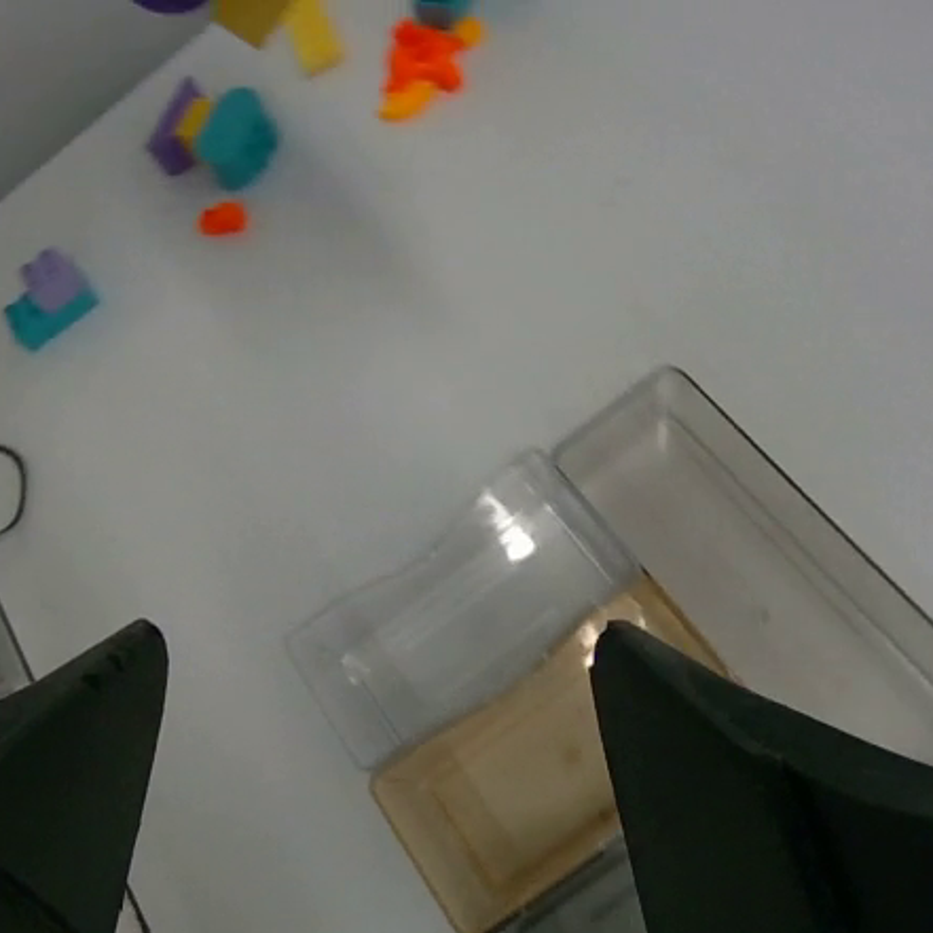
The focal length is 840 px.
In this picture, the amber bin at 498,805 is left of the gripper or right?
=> right
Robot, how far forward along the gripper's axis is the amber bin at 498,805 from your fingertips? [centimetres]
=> 8.8 cm
